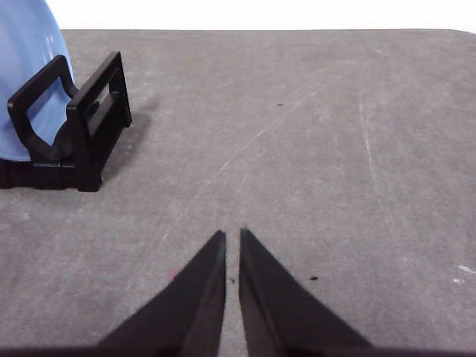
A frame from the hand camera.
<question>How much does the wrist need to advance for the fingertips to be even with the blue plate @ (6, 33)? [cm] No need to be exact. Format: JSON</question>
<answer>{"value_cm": 27}</answer>
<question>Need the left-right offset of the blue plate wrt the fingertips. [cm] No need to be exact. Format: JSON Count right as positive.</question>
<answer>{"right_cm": -21}</answer>
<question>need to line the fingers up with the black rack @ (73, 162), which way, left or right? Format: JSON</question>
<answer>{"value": "left"}</answer>
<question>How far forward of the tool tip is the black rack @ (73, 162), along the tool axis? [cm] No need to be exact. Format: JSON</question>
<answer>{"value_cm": 19}</answer>
